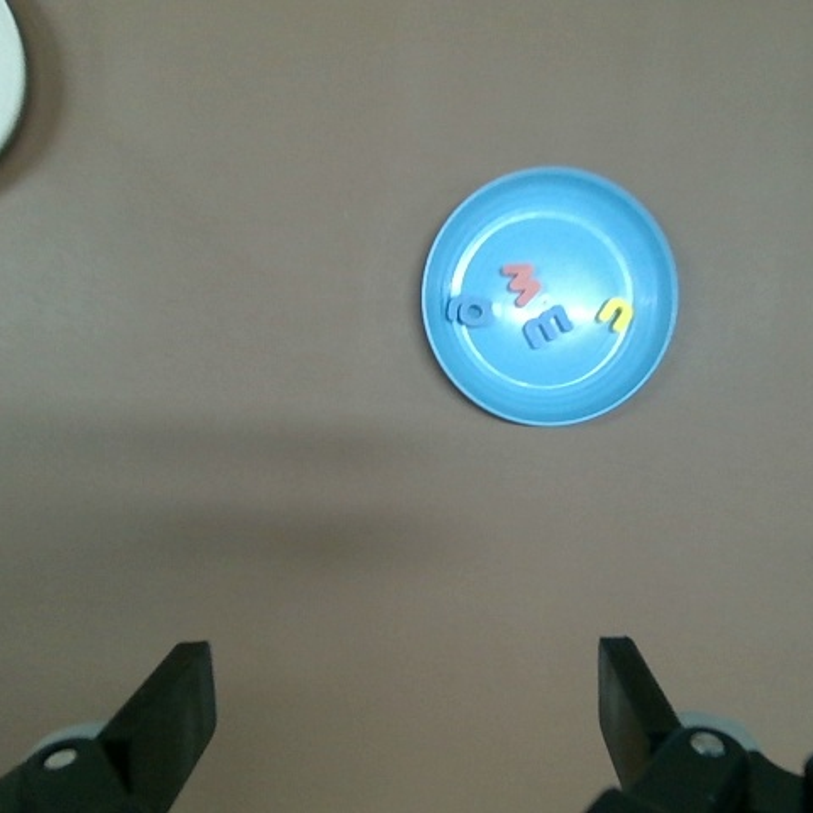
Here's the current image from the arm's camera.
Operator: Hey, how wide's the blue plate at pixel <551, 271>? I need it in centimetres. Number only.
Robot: 19.7
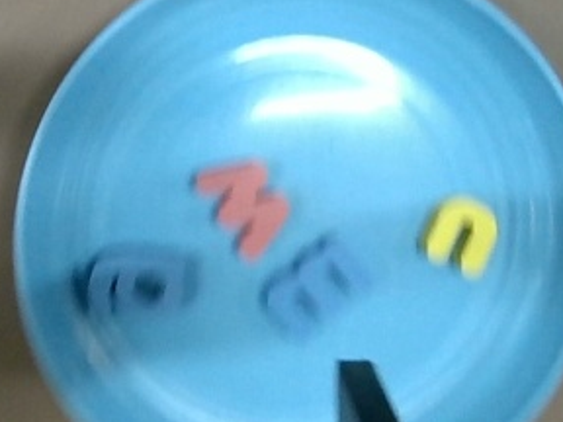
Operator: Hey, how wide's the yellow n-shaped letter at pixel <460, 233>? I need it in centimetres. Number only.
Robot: 2.5
